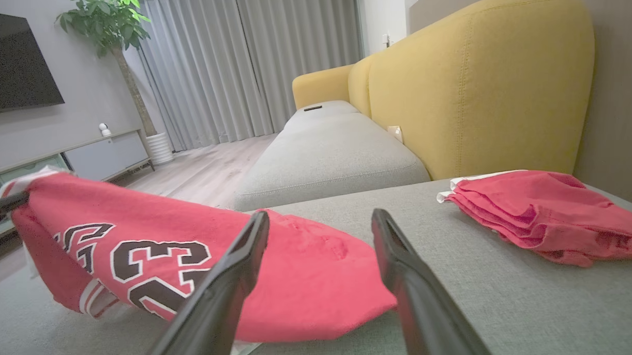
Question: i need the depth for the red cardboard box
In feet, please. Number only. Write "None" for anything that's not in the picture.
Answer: None

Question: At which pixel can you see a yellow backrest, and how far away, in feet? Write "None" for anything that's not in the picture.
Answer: (477, 79), 1.7 feet

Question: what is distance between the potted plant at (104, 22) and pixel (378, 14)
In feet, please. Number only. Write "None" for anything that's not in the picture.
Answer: 9.3

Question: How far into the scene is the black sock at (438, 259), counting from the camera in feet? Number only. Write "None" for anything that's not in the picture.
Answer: None

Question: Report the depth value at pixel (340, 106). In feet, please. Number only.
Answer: 6.9

